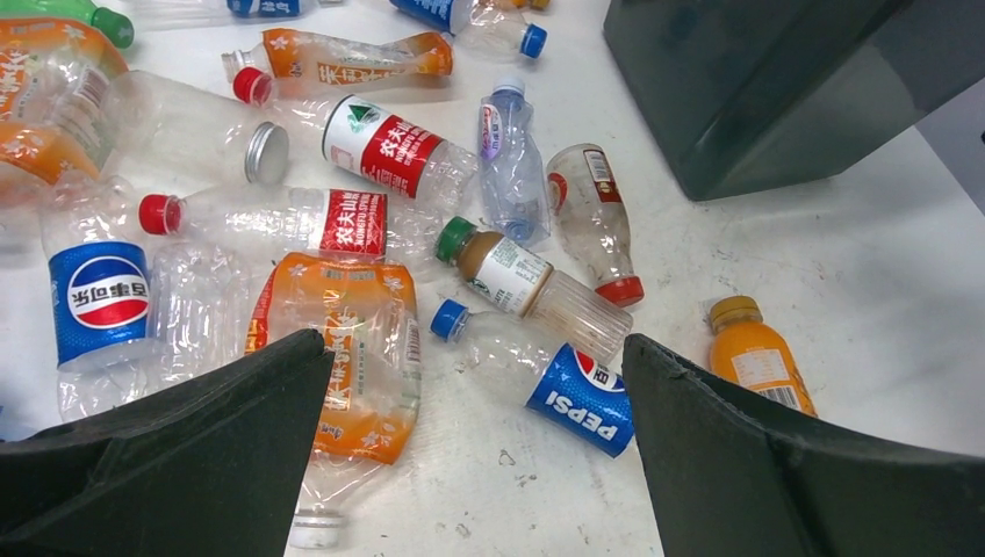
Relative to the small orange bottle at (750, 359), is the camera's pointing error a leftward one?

yes

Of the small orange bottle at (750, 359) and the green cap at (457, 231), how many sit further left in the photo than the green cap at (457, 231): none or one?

none

